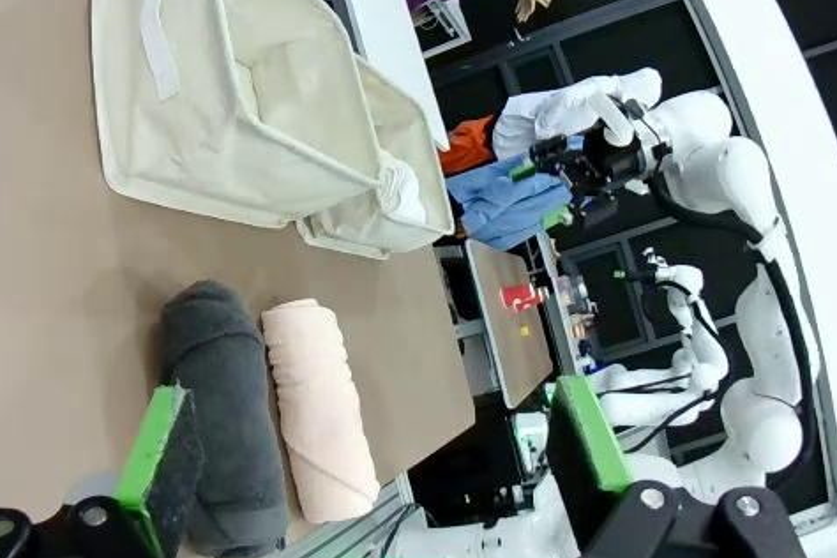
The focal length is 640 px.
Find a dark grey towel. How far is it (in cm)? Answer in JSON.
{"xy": [219, 422], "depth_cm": 42.7}
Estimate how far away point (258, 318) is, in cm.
62.5
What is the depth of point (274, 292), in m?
0.67
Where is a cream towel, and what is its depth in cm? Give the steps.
Pixel: (320, 408)
Opposite edges: (295, 300), (343, 519)
Span in the image = √((343 − 295)² + (519 − 300)²) = 224 px
Real span ≈ 21.2 cm
Depth = focal length × real span ÷ span in the image = 640 × 21.2 ÷ 224 = 60.6 cm
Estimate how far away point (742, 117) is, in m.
3.43
